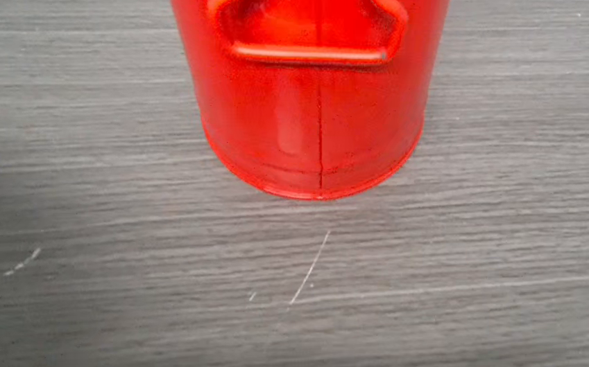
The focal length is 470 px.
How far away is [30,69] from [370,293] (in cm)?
16.8

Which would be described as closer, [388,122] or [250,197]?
[388,122]

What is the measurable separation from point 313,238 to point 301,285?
0.055 ft

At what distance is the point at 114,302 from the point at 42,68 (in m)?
0.112

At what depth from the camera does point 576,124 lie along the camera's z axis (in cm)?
18.5

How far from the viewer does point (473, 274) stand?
5.92 inches

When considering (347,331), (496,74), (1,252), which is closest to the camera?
(347,331)

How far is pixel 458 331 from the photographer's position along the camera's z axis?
0.140 meters

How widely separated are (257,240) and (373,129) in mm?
53

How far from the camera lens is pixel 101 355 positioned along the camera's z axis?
14.8cm

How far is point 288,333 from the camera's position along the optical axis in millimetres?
146

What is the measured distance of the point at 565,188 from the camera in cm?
16.7

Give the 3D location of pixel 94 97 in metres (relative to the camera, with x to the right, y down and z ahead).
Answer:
(-0.078, -0.032, 0.208)

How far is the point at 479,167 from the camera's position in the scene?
17.5cm

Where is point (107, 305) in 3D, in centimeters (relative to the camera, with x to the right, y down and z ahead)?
(-5.5, 3.5, 15.7)

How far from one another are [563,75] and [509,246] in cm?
9.8

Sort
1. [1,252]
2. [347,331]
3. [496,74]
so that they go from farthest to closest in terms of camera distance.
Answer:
[496,74], [1,252], [347,331]

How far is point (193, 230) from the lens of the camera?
169mm

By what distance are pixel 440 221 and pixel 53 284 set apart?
128 mm

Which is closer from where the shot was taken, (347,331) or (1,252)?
(347,331)

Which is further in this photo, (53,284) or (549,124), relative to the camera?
(549,124)

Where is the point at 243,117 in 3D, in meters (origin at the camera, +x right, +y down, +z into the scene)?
(-0.014, -0.019, 0.149)

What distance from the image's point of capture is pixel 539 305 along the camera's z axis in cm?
14.2
